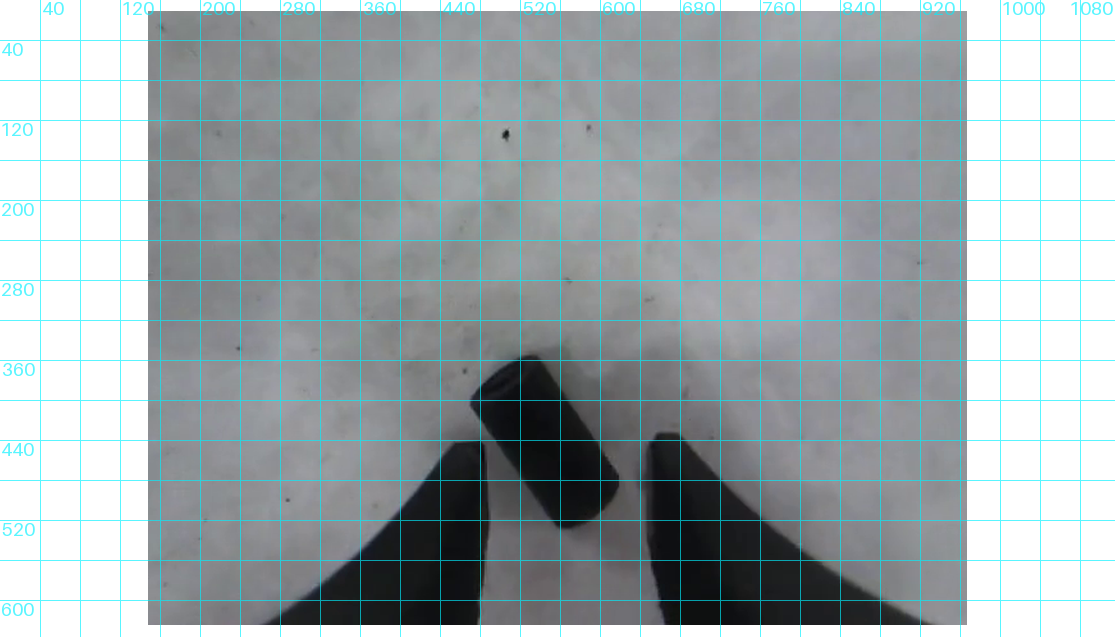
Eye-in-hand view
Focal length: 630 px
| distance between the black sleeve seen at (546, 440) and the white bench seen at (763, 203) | 6.8 centimetres |
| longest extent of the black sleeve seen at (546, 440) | 3.8 centimetres |
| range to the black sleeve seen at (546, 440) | 13.1 centimetres |
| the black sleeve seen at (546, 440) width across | 1.7 centimetres |
